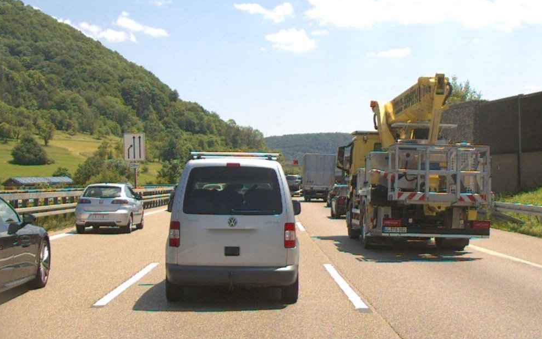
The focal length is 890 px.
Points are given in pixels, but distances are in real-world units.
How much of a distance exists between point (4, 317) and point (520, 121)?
129 ft

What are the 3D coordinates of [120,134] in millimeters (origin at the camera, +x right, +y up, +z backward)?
(-8945, 1991, -52824)

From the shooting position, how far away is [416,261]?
17911 millimetres

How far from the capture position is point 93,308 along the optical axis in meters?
10.9

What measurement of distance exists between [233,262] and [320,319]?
48.5 inches

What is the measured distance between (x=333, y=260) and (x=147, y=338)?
9.38m

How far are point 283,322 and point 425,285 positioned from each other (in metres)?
4.55

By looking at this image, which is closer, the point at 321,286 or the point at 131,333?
the point at 131,333

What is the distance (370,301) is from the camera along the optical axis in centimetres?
1160

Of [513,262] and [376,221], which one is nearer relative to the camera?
[513,262]

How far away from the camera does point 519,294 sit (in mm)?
12640

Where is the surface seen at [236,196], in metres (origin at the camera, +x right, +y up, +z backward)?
(-0.45, -0.33, -11.54)

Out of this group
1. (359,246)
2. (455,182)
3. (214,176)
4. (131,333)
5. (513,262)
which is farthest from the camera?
(359,246)

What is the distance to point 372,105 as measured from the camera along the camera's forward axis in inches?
997

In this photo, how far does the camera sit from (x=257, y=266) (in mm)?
10749

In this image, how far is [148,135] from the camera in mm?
53200

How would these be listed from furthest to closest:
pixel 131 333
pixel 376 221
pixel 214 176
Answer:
pixel 376 221 → pixel 214 176 → pixel 131 333

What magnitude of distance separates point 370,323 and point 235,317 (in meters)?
1.57

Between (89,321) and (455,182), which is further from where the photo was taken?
(455,182)

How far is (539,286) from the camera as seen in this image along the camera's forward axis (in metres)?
13.4

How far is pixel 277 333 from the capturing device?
9.12m

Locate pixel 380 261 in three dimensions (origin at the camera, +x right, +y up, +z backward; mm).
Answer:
(2214, -1754, -17901)

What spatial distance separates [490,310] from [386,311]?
1.30 metres
